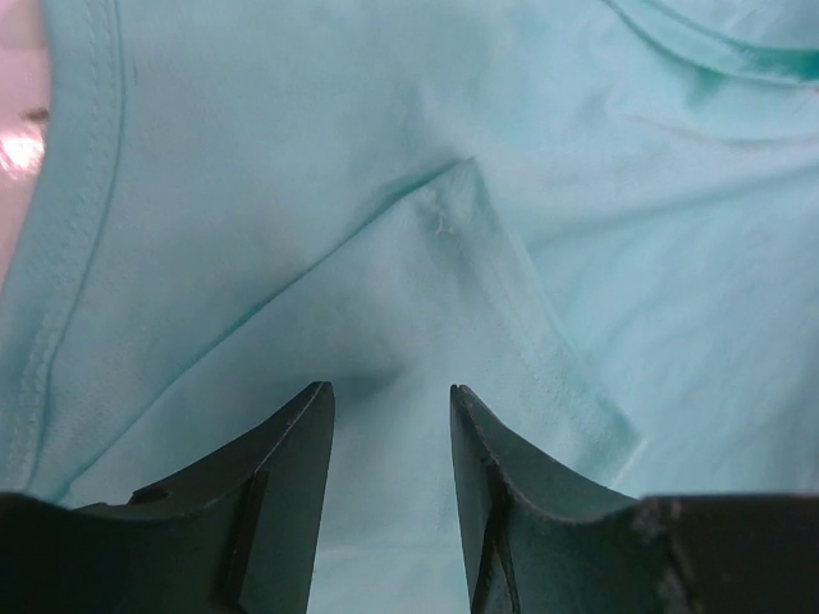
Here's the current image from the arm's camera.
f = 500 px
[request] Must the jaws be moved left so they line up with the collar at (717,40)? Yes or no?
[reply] No
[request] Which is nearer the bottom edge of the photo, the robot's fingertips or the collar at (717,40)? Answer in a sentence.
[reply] The robot's fingertips are nearer the bottom of the photo than the collar at (717,40).
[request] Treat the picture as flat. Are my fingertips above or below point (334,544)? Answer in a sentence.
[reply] In the picture, the fingertips are above point (334,544).
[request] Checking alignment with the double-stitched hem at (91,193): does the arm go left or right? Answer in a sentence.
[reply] Aligning the TCP with the double-stitched hem at (91,193) requires a shift to the left.
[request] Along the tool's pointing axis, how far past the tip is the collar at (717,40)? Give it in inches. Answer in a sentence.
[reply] To be level with the collar at (717,40), the gripper must still advance 4.8 inches.
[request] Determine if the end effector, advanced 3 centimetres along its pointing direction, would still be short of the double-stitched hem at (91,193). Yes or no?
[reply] No
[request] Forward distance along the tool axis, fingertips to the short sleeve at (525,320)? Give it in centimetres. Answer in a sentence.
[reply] Moving straight along its axis, the tool tip reaches the level of the short sleeve at (525,320) after 4.1 centimetres.
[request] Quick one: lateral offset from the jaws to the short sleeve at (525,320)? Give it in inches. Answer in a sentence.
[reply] Laterally, the short sleeve at (525,320) lies away from the gripper tips by 1.9 inches to the right.
